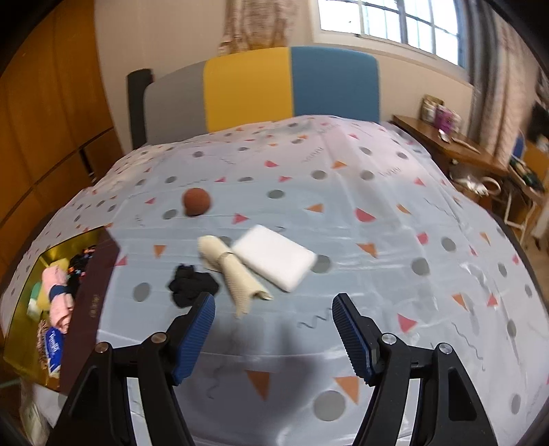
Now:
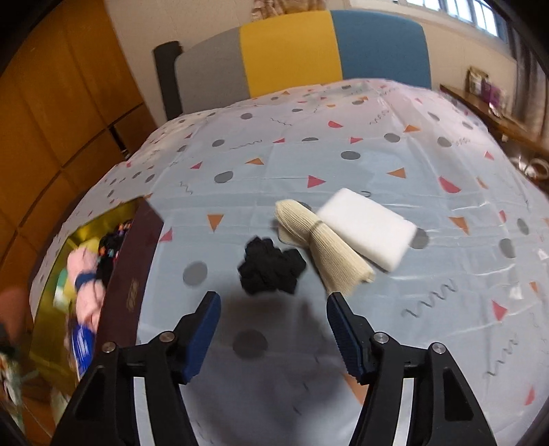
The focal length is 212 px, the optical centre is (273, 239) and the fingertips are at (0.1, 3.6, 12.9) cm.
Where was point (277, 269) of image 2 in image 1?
[195, 289]
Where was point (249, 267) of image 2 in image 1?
[175, 286]
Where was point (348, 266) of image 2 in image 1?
[242, 287]
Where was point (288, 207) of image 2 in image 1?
[206, 241]
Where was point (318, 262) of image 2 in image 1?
[227, 284]
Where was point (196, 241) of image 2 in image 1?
[144, 266]
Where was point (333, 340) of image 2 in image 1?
[238, 344]
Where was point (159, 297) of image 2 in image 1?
[114, 309]
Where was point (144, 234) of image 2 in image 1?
[105, 258]
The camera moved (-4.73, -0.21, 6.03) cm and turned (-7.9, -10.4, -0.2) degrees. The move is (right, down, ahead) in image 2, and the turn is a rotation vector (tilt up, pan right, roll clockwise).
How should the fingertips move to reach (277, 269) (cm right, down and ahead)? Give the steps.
Match in image 1: (195, 289)
Lens distortion: too large to triangulate
Depth ≈ 16.3 cm
Right of the camera = (x - centre x) × depth / focal length = (277 - 273) × 16.3 / 212 = 0.3 cm
Down from the camera = (y - centre y) × depth / focal length = (269 - 239) × 16.3 / 212 = 2.3 cm
From the fingertips = (right, down, depth) - fingertips = (0.3, 2.3, 16.3) - (0.1, 3.6, 12.9) = (0.2, -1.3, 3.4) cm
If I closed now, would that point be between the fingertips? no
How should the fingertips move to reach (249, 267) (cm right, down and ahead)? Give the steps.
Match in image 1: (175, 286)
Lens distortion: too large to triangulate
Depth ≈ 16.5 cm
Right of the camera = (x - centre x) × depth / focal length = (249 - 273) × 16.5 / 212 = -1.9 cm
Down from the camera = (y - centre y) × depth / focal length = (267 - 239) × 16.5 / 212 = 2.2 cm
From the fingertips = (right, down, depth) - fingertips = (-1.9, 2.2, 16.5) - (0.1, 3.6, 12.9) = (-2.0, -1.4, 3.6) cm
If I closed now, would that point be between the fingertips? no
